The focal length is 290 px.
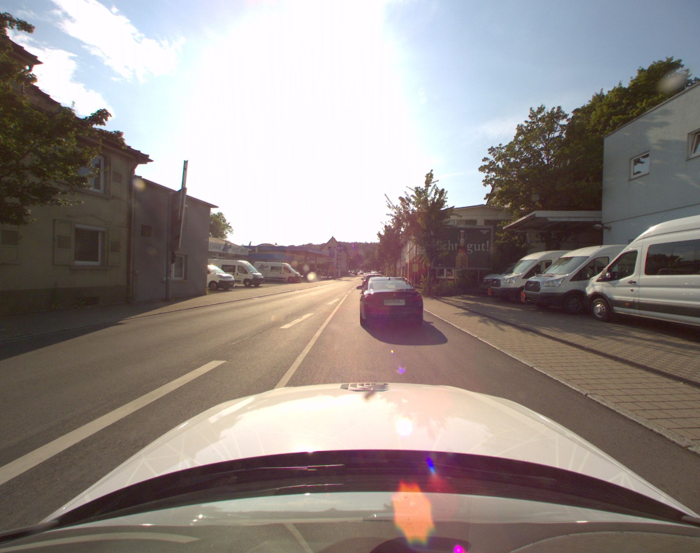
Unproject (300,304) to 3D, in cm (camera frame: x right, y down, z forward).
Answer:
(-238, 134, 1463)

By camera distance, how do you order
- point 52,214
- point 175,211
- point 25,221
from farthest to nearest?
point 175,211, point 52,214, point 25,221

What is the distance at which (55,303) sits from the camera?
420 inches

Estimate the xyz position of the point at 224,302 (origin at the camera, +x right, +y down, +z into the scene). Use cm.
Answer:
(-634, 131, 1529)

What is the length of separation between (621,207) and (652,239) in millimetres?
9094

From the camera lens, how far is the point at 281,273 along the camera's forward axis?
3748 cm

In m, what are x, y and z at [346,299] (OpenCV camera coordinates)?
(-0.17, 1.28, 16.80)

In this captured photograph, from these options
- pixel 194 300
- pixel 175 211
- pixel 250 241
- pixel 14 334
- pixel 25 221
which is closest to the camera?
pixel 14 334

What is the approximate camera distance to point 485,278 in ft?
54.0

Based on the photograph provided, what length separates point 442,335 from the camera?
22.6 ft

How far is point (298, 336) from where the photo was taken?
703 cm

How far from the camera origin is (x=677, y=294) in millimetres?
6219

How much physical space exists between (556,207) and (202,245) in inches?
841

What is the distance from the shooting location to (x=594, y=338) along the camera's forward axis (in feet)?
20.6

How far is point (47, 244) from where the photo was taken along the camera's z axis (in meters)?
10.5

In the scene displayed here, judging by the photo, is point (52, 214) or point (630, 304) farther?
point (52, 214)

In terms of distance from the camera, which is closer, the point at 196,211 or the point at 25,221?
the point at 25,221

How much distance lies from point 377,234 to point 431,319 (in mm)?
27526

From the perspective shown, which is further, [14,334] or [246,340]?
[14,334]

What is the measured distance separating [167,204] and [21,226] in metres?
6.27

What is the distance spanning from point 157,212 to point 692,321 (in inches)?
760

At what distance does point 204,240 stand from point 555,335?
1819 cm

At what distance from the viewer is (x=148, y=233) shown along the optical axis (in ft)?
47.3
